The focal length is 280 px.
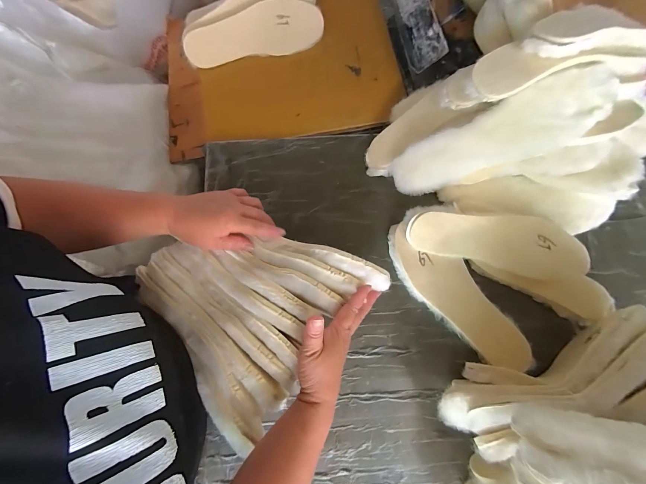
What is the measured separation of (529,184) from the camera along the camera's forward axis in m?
0.452

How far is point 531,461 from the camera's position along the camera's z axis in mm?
249

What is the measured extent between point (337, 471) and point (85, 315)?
0.403 metres

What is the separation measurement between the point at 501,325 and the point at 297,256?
1.092ft

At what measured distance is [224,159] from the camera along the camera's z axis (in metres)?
0.519

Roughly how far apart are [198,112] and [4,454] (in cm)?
58.7

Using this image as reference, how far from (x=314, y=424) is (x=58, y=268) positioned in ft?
0.924

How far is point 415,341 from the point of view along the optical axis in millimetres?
457

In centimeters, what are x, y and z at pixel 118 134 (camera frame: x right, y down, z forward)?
(-34.5, -18.2, 47.5)

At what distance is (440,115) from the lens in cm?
43.9

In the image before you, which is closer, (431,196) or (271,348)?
(271,348)

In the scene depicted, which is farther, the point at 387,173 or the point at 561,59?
the point at 387,173

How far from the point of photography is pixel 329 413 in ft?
1.058

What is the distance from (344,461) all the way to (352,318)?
236 millimetres

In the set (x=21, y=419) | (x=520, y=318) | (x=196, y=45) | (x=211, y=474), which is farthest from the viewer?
(x=196, y=45)

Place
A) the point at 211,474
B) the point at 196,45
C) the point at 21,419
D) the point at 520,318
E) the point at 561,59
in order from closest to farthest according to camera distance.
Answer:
1. the point at 21,419
2. the point at 561,59
3. the point at 211,474
4. the point at 520,318
5. the point at 196,45

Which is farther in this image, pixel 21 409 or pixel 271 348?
pixel 271 348

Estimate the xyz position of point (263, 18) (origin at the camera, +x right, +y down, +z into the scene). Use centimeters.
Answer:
(-11.9, -45.0, 56.7)

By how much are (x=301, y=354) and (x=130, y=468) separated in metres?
0.174

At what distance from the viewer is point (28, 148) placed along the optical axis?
1.271 ft

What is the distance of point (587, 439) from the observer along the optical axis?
0.774 feet

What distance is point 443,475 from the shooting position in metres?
0.416

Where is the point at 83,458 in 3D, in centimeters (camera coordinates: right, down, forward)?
(-14.8, 13.4, 17.4)
